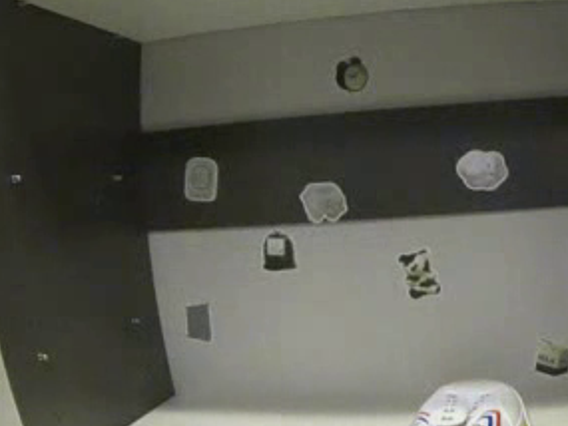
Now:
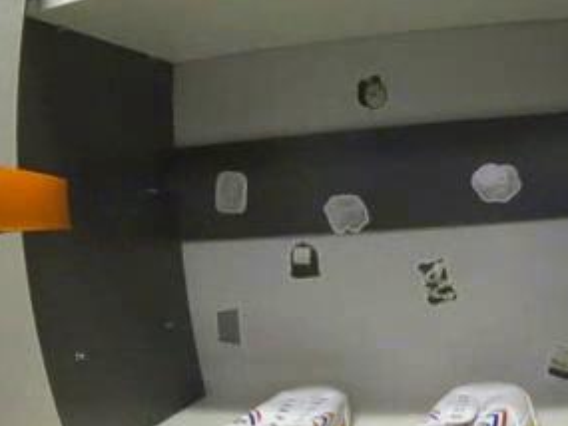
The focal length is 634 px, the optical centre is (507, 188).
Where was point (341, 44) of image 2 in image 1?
[320, 24]
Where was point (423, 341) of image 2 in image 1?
[404, 337]
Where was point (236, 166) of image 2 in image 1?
[206, 151]
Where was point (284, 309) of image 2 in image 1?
[256, 304]
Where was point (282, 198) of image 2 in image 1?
[255, 185]
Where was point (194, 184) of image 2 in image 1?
[161, 170]
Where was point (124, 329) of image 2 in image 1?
[88, 326]
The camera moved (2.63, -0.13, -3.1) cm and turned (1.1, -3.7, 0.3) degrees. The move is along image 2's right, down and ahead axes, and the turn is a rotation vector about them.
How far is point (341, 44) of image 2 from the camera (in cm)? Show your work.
In image 1: (320, 24)
Lens distortion: too large to triangulate
Estimated depth ≈ 65.7 cm
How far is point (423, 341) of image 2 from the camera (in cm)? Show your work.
In image 1: (404, 337)
Lens distortion: too large to triangulate
Estimated depth ≈ 65.3 cm
